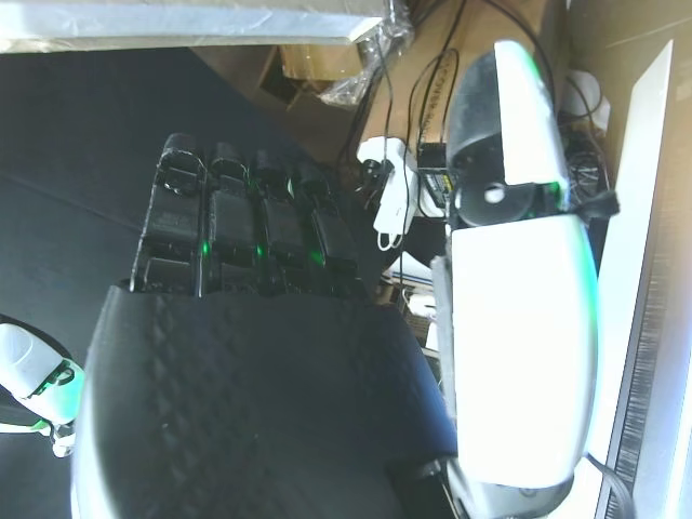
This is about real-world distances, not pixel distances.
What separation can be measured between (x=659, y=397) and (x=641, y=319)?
0.358 feet

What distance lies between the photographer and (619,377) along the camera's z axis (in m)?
0.512

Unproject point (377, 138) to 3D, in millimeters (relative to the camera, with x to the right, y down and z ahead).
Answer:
(38, -275, 676)

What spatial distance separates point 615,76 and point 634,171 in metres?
0.223

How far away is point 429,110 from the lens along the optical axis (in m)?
0.639

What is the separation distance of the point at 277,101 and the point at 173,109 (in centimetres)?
49.8

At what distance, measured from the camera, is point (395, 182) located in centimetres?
71.9

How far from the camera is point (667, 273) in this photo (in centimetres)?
48.9

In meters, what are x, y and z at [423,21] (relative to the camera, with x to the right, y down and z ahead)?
(0.131, -0.525, 0.702)

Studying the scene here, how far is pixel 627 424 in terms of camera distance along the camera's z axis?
48.5cm

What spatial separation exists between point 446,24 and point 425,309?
73.8 cm

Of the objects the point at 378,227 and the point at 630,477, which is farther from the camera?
the point at 378,227

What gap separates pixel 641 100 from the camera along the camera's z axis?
62.1 centimetres

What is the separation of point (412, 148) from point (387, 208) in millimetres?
146

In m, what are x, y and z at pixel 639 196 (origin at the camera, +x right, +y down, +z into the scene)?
(0.457, -0.145, 0.570)

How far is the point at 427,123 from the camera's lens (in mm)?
637

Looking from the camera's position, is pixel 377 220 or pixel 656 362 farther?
pixel 377 220

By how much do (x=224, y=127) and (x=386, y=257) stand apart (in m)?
0.467

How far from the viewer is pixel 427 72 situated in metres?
0.659

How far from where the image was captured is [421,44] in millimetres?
690
